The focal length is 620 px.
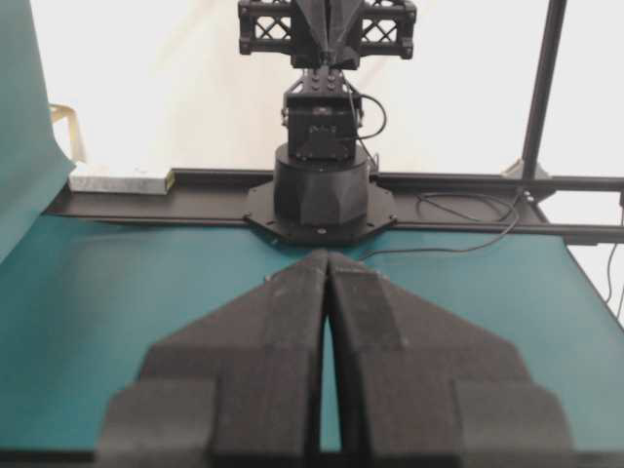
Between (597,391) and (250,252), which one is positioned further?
(250,252)

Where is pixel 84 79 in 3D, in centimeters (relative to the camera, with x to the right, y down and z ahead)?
(-35.4, -24.5, 101.0)

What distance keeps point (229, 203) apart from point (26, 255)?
235 mm

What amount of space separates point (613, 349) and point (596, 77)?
0.509 m

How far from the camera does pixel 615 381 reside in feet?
1.626

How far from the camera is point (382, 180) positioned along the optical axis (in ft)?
2.660

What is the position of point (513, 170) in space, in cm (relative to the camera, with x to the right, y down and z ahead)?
(28.8, -8.1, 84.3)

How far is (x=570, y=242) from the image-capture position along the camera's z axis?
2.278 feet

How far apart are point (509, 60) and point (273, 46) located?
484mm

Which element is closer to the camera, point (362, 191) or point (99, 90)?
point (362, 191)

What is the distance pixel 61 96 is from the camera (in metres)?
1.031

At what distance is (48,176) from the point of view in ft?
2.512

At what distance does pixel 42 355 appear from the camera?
520mm

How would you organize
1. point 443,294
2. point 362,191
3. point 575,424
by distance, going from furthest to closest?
1. point 362,191
2. point 443,294
3. point 575,424

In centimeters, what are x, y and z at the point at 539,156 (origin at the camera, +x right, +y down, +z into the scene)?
(34.4, -10.6, 89.4)

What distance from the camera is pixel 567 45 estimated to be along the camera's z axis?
0.878m

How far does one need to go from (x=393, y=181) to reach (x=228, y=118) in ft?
1.093

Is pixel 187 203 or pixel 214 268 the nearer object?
pixel 214 268

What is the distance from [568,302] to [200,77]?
650mm

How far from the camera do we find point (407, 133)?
997 mm

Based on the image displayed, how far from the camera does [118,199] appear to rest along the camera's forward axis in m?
0.767

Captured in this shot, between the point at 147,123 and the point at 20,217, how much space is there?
1.258 feet

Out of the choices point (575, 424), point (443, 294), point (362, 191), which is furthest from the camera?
point (362, 191)
